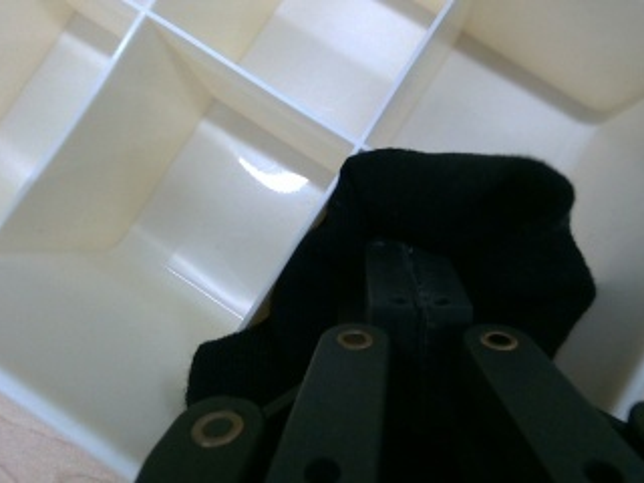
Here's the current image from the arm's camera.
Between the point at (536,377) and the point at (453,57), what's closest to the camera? point at (536,377)
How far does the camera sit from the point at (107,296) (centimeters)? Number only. 11.9
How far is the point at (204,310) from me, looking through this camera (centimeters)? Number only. 14.1
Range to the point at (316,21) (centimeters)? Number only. 14.6
